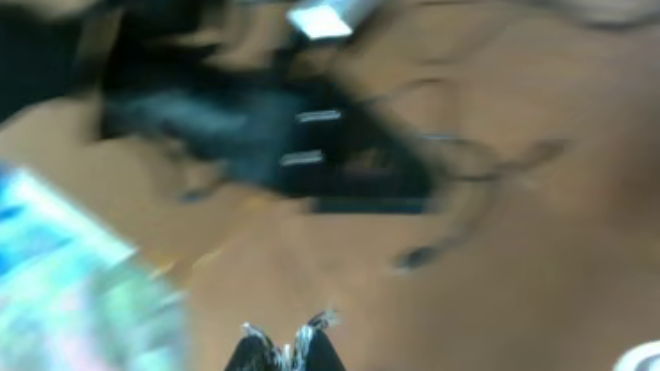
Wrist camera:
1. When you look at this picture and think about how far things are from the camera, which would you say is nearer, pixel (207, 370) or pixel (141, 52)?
pixel (141, 52)
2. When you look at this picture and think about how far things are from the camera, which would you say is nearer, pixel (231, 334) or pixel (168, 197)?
pixel (231, 334)
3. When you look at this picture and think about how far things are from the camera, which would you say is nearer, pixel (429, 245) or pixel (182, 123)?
pixel (182, 123)
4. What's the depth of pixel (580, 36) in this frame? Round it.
25 inches
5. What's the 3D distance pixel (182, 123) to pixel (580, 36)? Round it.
19 inches
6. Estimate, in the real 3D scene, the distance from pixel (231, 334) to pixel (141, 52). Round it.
20 inches
